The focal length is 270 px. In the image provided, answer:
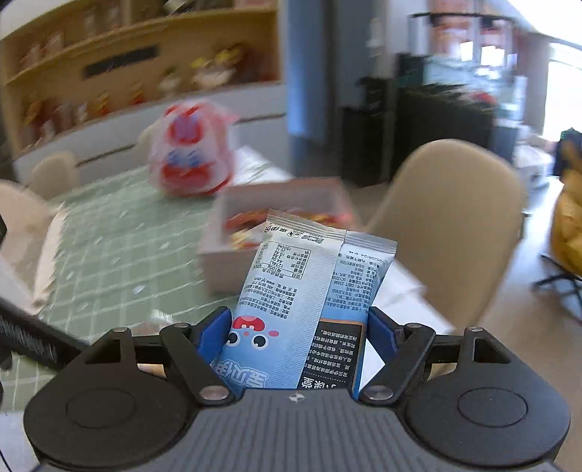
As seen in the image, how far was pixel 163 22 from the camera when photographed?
3.706 ft

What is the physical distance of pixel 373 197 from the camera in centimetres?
231.7

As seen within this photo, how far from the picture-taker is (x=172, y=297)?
34.8 centimetres

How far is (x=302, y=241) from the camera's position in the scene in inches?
5.51

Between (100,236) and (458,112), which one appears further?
(458,112)

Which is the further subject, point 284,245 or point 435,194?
point 435,194

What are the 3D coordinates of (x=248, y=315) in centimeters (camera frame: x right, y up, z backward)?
(-1.9, -3.6, -12.2)

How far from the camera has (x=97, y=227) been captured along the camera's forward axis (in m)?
0.525

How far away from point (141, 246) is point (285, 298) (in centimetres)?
42.1

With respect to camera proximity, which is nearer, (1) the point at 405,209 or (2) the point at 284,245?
(2) the point at 284,245

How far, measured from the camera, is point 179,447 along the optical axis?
0.038m

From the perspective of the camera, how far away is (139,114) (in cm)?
122.7

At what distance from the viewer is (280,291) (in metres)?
0.127

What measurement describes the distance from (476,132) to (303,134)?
2488mm

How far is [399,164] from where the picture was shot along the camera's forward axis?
2.333 metres

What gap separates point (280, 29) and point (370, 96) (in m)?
1.168

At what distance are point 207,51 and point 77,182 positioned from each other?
42.82 inches

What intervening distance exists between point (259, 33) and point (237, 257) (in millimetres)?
1752

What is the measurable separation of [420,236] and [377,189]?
6.167ft

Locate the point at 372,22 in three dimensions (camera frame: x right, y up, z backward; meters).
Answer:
(0.709, 1.908, -1.867)

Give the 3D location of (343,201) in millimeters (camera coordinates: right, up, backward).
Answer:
(82, 54, -430)

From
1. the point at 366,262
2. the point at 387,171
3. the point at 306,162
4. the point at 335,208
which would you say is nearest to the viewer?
the point at 366,262

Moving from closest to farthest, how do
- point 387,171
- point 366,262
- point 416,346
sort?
point 416,346
point 366,262
point 387,171
